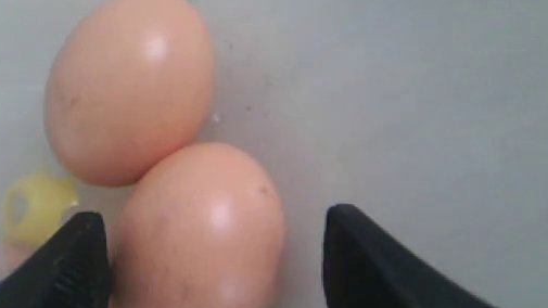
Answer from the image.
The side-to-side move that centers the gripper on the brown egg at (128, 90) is 2 centimeters to the left.
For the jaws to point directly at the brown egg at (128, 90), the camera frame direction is up.
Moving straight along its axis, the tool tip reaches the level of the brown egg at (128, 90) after 2 centimeters.
